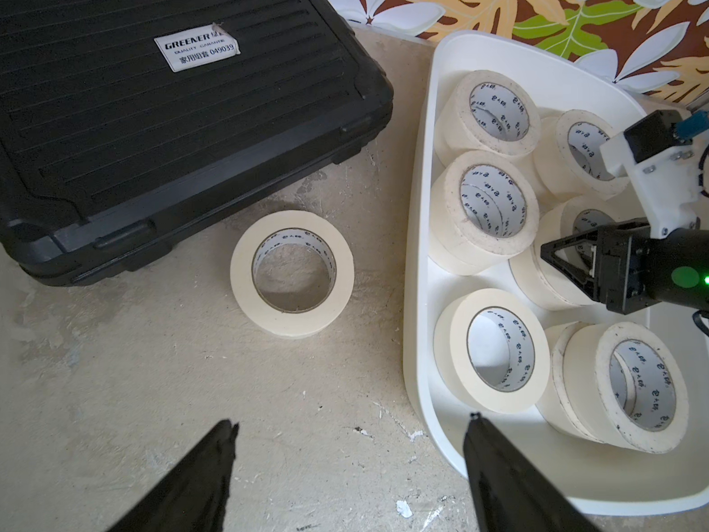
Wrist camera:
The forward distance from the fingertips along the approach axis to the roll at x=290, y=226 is 22.3 cm.
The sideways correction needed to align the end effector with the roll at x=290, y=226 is 6.7 cm to the left.
